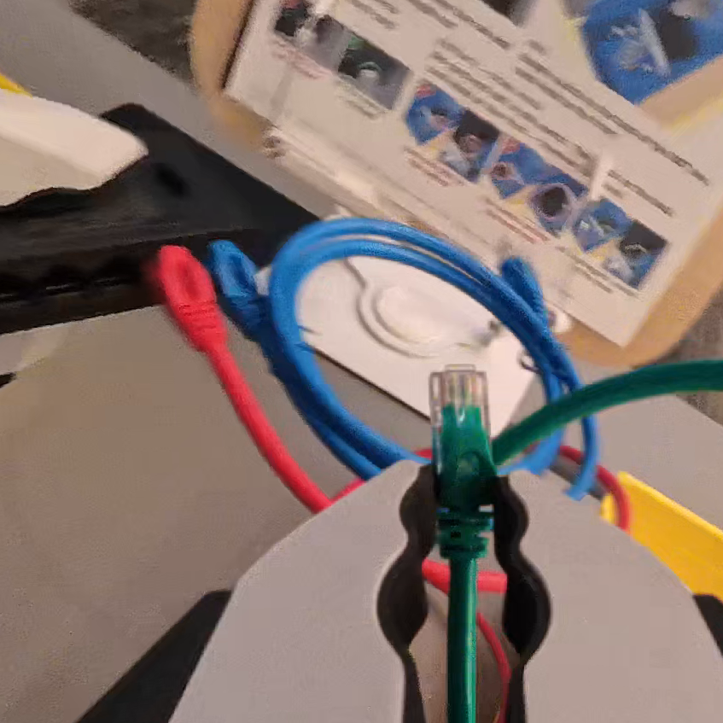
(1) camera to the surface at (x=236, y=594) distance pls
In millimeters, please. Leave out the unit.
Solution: 95
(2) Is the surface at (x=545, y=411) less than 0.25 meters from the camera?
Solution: yes
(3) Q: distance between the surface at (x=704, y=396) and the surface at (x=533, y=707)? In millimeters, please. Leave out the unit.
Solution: 2022
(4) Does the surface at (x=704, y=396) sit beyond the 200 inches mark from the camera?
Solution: no
